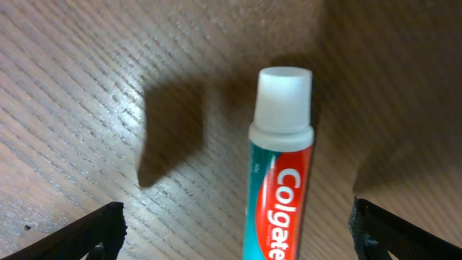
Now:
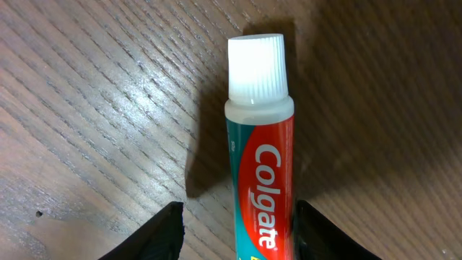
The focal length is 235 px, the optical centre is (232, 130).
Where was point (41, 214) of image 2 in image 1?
[29, 228]
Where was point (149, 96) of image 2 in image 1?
[124, 124]
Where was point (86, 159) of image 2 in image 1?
[69, 179]
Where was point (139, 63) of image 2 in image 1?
[113, 96]
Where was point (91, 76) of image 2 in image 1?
[70, 107]
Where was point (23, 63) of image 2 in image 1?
[8, 95]
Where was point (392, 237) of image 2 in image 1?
hidden
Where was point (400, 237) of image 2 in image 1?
hidden
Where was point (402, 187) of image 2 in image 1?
hidden
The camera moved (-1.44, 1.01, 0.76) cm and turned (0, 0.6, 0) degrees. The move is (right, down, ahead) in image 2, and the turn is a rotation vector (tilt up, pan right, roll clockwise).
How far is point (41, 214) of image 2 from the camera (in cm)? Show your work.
In image 1: (29, 228)
Lens distortion: small
With the camera's turn undone = (29, 228) rotated by (0, -0.6, 0) degrees = (25, 229)
Parallax in x = 25 - 41 = -16 px
Pixels from centre = 25 - 232 = -207 px
Depth = (focal length * move right - pixels from centre * move ahead) / parallax = (235 * (-1.44) - (-207) * 0.76) / (-16) = (-338.4 - (-157.32)) / (-16) = -181.08 / (-16) = 11.3 cm
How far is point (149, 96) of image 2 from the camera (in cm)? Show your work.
In image 1: (124, 124)
Lens distortion: small
With the camera's turn undone = (124, 124) rotated by (0, -0.6, 0) degrees = (121, 124)
Parallax in x = 121 - 149 = -28 px
Pixels from centre = 121 - 232 = -111 px
Depth = (focal length * move right - pixels from centre * move ahead) / parallax = (235 * (-1.44) - (-111) * 0.76) / (-28) = (-338.4 - (-84.36)) / (-28) = -254.04 / (-28) = 9.1 cm
